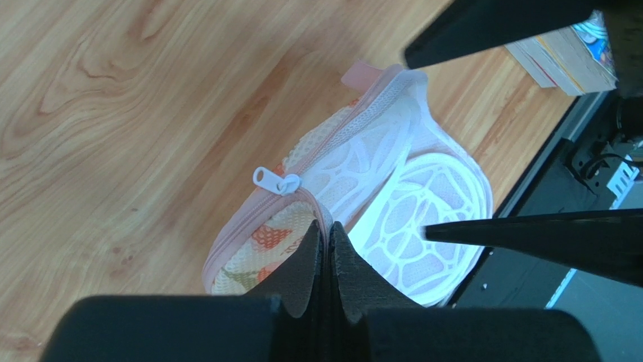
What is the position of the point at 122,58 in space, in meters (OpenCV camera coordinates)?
(-0.142, -0.088, 0.263)

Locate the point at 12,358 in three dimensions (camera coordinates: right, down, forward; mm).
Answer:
(-227, 131, 269)

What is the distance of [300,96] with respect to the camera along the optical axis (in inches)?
12.08

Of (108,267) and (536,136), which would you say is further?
(536,136)

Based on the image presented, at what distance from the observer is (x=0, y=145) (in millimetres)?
248

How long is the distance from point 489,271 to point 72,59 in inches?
16.88

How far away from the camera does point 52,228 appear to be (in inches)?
10.42

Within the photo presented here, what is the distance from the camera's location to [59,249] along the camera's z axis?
0.268 meters

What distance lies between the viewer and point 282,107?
0.304 m

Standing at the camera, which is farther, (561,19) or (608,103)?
(608,103)

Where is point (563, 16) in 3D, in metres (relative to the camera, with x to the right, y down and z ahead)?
(0.095, -0.065, 0.141)

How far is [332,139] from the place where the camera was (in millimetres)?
174

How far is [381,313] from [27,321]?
1.101 feet

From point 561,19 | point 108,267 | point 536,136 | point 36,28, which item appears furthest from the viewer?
point 536,136

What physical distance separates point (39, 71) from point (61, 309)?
173 millimetres

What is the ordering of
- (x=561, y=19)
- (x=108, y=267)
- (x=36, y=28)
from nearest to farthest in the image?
(x=561, y=19) → (x=36, y=28) → (x=108, y=267)

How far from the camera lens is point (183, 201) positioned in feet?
0.953

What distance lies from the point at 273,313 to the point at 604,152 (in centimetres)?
51.5

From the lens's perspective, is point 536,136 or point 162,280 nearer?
point 162,280

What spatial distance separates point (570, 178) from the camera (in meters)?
0.417

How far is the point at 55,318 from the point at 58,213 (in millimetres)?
81

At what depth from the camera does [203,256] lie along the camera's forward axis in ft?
0.990

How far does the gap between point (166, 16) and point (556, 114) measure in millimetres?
400
